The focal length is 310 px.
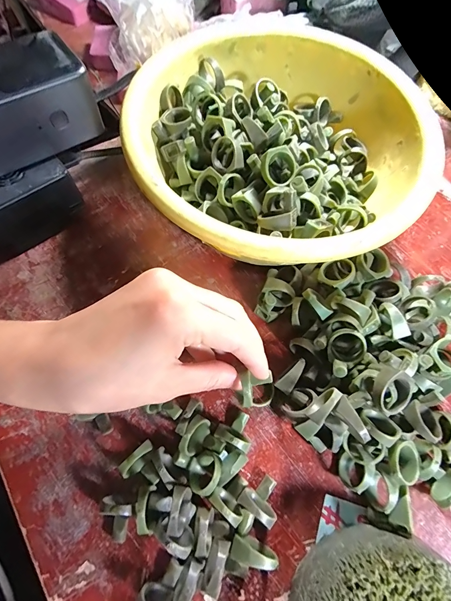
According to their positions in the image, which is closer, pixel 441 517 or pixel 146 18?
pixel 441 517

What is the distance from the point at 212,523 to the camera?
7.28 inches

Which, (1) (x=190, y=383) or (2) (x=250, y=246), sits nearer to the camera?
(1) (x=190, y=383)

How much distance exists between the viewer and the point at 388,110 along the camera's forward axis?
26.7 centimetres

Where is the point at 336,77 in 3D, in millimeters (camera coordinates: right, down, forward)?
(100, -202, 288)

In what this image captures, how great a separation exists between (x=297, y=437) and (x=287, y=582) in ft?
0.265

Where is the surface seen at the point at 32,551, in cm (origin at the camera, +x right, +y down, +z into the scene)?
(-11.4, 14.8, 17.6)

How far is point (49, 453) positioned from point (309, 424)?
6.70 inches

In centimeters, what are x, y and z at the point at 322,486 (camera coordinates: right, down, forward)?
(6.4, 12.3, 20.1)

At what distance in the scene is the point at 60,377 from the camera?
0.133 m

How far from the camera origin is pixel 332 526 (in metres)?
0.192

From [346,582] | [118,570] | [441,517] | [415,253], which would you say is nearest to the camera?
[346,582]

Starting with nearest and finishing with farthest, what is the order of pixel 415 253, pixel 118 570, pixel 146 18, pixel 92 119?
pixel 118 570
pixel 92 119
pixel 415 253
pixel 146 18

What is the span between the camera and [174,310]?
0.131 metres

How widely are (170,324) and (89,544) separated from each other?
0.156 meters

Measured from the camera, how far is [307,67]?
0.292 m

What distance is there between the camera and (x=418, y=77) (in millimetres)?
356

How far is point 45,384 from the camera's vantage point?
0.442ft

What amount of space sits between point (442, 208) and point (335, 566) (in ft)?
1.014

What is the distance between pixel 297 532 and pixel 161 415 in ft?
0.371

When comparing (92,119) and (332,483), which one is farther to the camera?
(92,119)

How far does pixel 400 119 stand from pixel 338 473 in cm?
27.5

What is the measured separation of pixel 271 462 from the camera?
205 mm
